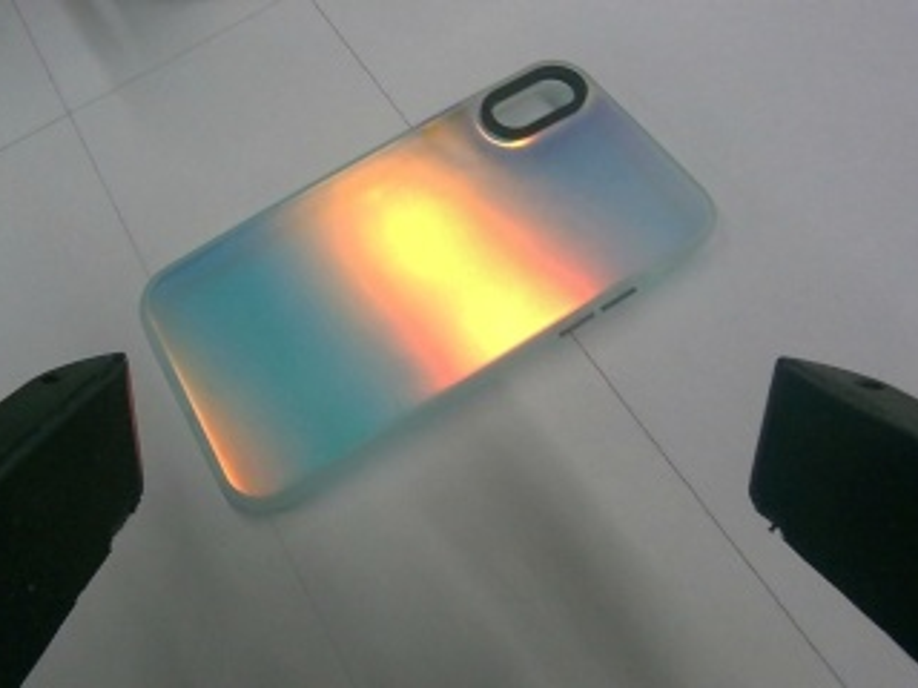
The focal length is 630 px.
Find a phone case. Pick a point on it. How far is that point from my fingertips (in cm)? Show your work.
Where the fingertips would meet: pixel (435, 379), depth ≈ 11.2 cm
Phone case: pixel (500, 225), depth ≈ 17.7 cm
Ahead = object depth − fingertip depth = 17.7 − 11.2 = 6.5 cm
Right of the fingertips ≈ 2.4 cm
Down from the fingertips ≈ -4.0 cm
Total distance = √(ahead² + right² + down²) = √(6.5² + 2.4² + (-4.0)²) = 8.0 cm
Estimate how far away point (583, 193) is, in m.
0.177
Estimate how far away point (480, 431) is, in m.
0.160
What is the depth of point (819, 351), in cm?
15.8
